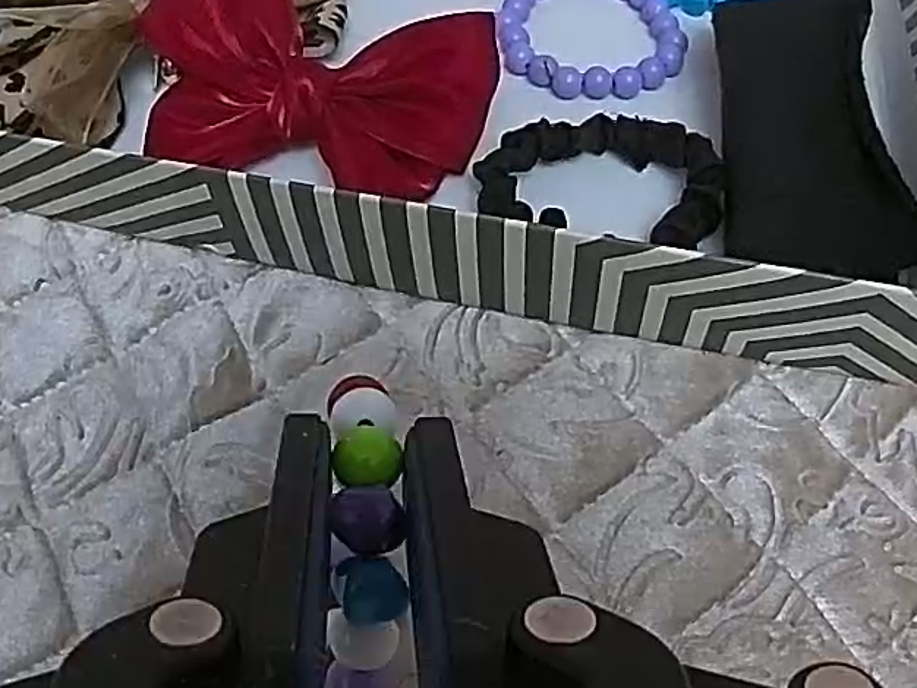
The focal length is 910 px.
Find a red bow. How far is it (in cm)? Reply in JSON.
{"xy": [391, 120], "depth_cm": 24.9}
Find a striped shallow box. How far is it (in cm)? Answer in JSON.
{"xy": [611, 286], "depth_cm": 19.6}
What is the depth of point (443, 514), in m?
0.097
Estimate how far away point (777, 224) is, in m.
0.202
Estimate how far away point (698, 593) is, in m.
0.165
